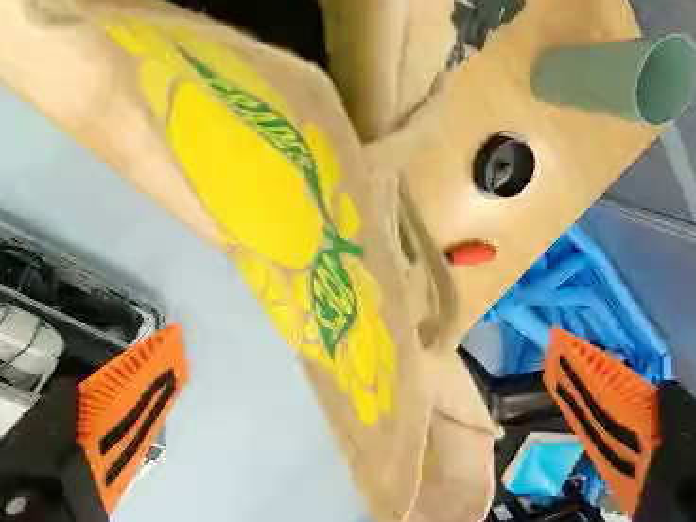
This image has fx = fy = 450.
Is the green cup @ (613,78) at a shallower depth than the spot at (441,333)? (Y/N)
N.
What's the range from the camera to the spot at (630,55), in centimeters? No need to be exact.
42 cm, roughly.
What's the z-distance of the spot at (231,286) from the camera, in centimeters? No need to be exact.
Around 127 cm.
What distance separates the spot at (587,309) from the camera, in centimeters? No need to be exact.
Its depth is about 151 cm.
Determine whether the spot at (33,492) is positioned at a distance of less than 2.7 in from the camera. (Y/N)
N.
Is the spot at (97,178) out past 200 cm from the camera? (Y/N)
N.
